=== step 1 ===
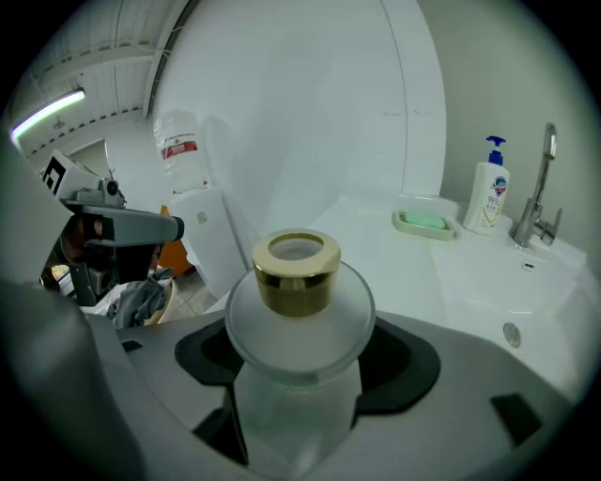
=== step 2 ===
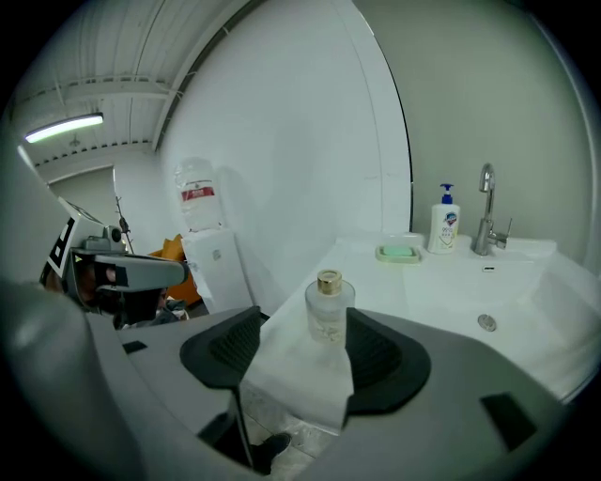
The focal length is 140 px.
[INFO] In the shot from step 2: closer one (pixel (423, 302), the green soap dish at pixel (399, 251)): Pixel (423, 302)
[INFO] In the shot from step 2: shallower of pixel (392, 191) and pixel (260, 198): Pixel (392, 191)
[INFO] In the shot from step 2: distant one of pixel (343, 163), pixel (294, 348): Pixel (343, 163)
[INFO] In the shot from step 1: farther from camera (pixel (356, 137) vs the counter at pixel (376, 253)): Pixel (356, 137)
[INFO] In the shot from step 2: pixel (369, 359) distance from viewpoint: 6.0 cm
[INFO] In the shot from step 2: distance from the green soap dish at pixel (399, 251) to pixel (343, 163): 33.7 cm
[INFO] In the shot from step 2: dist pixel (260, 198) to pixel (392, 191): 58.4 cm
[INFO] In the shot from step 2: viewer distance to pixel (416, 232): 44.9 cm
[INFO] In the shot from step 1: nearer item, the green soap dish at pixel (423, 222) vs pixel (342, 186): The green soap dish at pixel (423, 222)
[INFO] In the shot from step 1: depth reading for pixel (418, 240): 20.9 cm
